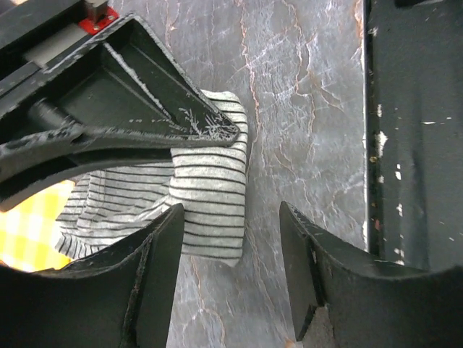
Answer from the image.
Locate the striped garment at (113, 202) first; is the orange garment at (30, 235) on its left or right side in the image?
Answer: left
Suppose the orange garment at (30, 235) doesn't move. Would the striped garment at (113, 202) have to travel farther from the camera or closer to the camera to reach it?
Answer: farther
